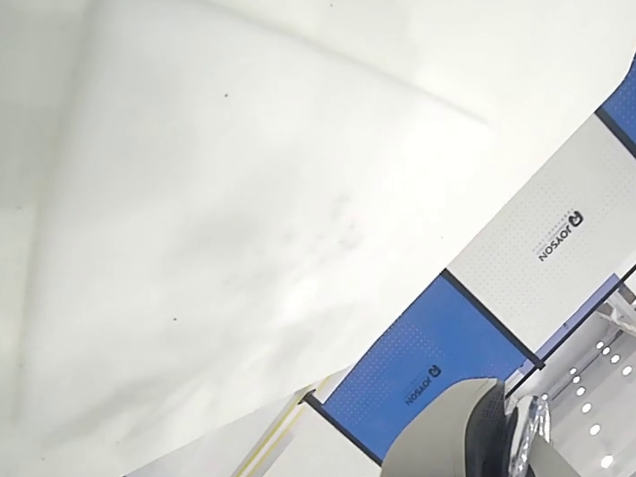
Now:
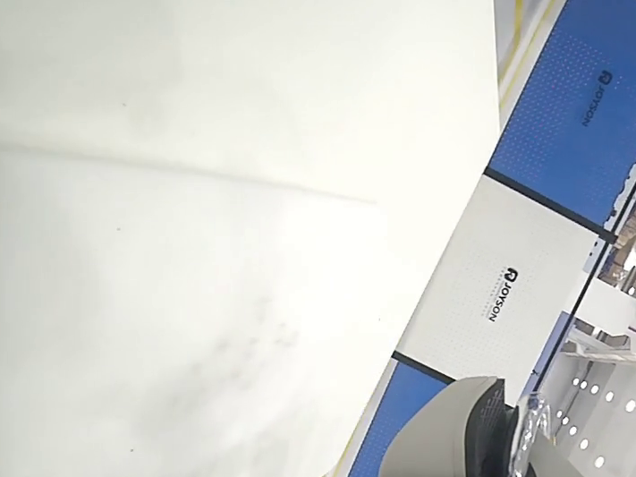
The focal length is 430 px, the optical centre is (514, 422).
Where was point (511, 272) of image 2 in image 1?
[576, 216]
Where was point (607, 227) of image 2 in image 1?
out of view
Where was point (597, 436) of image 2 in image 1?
[601, 404]
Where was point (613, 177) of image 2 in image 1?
out of view
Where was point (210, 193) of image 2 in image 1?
[327, 73]
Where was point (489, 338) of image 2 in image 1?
[532, 277]
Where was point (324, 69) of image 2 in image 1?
out of view
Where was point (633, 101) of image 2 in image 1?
out of view
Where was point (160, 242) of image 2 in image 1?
[260, 115]
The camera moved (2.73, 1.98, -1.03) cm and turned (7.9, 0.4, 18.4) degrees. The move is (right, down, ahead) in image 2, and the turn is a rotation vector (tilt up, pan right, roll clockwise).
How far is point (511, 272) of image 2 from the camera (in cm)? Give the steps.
Match in image 1: (576, 216)
Lens distortion: small
Without the rotation = (576, 216) rotated by (-7.9, -0.4, -18.4) degrees = (514, 276)
Disparity in y = 276 - 272 = 4 px, too small to triangulate
Depth ~ 292.5 cm
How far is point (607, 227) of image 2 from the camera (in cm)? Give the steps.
Match in image 1: out of view, so can't triangulate
Depth ~ 286.5 cm
